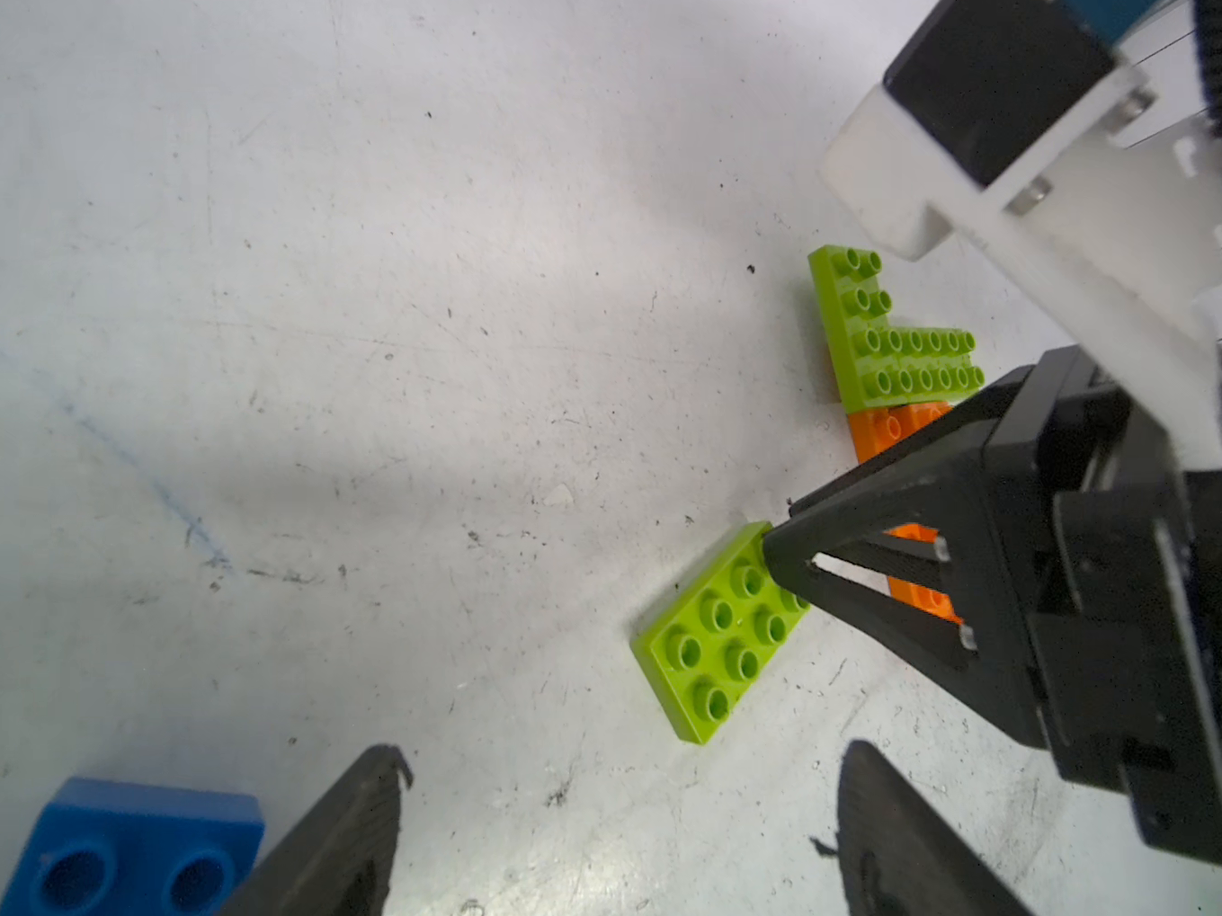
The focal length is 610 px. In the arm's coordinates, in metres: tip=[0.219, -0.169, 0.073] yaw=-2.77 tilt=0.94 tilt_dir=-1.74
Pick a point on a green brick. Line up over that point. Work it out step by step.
Green brick: at (898, 367)
Spot straight below the gripper: (448, 719)
Offset right in the image ≈ 0.175 m
Offset up in the image ≈ 0.112 m
Image right, in the arm's axes = (cos(yaw), sin(yaw)) = (cos(-2.77), sin(-2.77)) = (-0.932, -0.363)
Image up, in the arm's axes = (-sin(yaw), cos(yaw)) = (0.363, -0.932)
Move = offset right × image right + offset up × image up = 0.175 × (-0.932, -0.363) + 0.112 × (0.363, -0.932) = (-0.122, -0.168) m
New position = tip + move = (0.219, -0.169) + (-0.122, -0.168) = (0.097, -0.337) m
Length of the move = √((-0.122)² + (-0.168)²) = 0.208 m
Lined up already (within 0.02 m)? 0.208 ≥ 0.02, so no
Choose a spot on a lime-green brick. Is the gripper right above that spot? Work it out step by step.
Lime-green brick: at (724, 629)
Spot straight below the gripper: (448, 719)
Offset right in the image ≈ 0.077 m
Offset up in the image ≈ 0.018 m
Image right, in the arm's axes = (cos(yaw), sin(yaw)) = (cos(-2.77), sin(-2.77)) = (-0.932, -0.363)
Image up, in the arm's axes = (-sin(yaw), cos(yaw)) = (0.363, -0.932)
Move = offset right × image right + offset up × image up = 0.077 × (-0.932, -0.363) + 0.018 × (0.363, -0.932) = (-0.065, -0.045) m
New position = tip + move = (0.219, -0.169) + (-0.065, -0.045) = (0.154, -0.214) m
Length of the move = √((-0.065)² + (-0.045)²) = 0.079 m
Lined up (within 0.02 m)? 0.079 ≥ 0.02, so no
